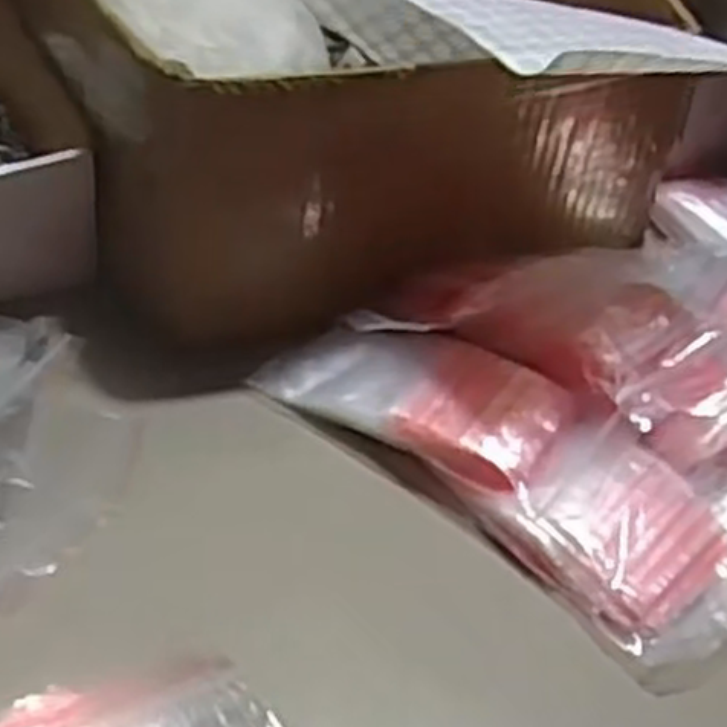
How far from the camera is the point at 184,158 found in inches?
18.22

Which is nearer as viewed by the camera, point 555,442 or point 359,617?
point 359,617

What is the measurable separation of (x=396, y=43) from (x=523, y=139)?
10.6cm

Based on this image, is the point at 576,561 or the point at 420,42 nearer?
the point at 576,561

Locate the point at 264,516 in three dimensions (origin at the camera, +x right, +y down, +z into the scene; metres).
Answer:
(-0.035, 0.054, 0.425)

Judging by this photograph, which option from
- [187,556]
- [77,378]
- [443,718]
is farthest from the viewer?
[77,378]

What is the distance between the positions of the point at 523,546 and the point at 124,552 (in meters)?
0.14

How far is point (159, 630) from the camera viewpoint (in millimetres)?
387

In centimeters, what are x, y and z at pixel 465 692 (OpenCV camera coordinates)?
(3.1, 10.1, 37.3)

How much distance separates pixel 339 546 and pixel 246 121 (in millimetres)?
162

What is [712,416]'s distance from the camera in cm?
46.0

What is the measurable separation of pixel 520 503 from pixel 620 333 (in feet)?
0.27

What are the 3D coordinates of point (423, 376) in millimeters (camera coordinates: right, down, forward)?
(24, 5, 465)

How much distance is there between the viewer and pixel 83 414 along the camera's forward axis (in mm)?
458

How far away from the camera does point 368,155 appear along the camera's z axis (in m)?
0.49

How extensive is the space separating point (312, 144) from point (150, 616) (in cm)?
19.3

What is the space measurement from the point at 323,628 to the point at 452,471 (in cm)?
7.8

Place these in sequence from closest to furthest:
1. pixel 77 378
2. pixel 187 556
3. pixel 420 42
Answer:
pixel 187 556, pixel 77 378, pixel 420 42

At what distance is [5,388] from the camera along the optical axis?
0.46 metres

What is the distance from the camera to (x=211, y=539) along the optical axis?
1.363 ft

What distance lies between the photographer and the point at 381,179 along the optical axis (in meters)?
0.50

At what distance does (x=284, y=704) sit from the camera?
14.45 inches

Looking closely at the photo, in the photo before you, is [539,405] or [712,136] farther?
[712,136]
